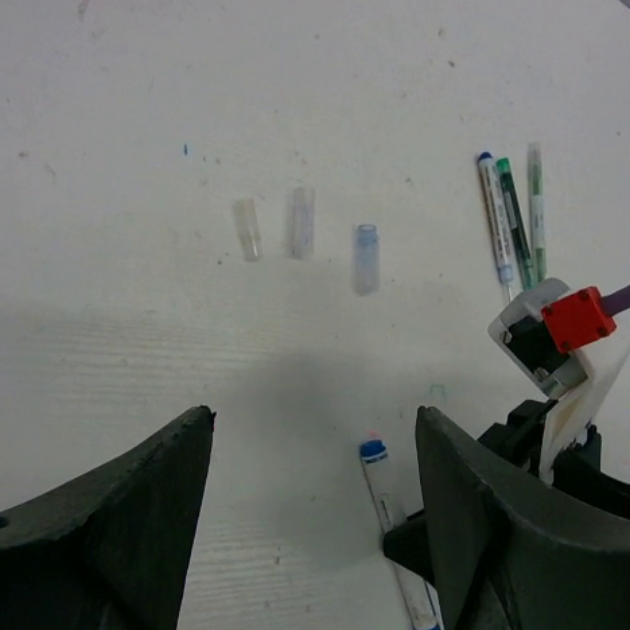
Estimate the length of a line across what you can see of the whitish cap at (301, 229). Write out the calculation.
Actual size ~ 4.5 cm
Edges: (301, 187), (301, 259)
Size in pixels = 259 - 187 = 72 px
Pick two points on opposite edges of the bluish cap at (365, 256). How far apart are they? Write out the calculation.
Actual size ~ 4.5 cm
Edges: (365, 224), (365, 295)
Size in pixels = 295 - 224 = 71 px
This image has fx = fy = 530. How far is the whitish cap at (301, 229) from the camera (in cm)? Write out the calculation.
Distance from the camera = focal length * actual size / size in pixels = 530 * 4.5 / 72 = 33.1 cm
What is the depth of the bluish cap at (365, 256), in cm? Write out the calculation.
Distance from the camera = focal length * actual size / size in pixels = 530 * 4.5 / 71 = 33.6 cm
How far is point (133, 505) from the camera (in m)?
0.090
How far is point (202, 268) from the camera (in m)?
0.275
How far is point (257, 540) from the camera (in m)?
0.268
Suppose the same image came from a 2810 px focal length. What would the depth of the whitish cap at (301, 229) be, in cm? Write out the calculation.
Distance from the camera = focal length * actual size / size in pixels = 2810 * 4.5 / 72 = 175.6 cm
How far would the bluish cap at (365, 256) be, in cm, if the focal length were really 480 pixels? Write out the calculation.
Distance from the camera = focal length * actual size / size in pixels = 480 * 4.5 / 71 = 30.4 cm
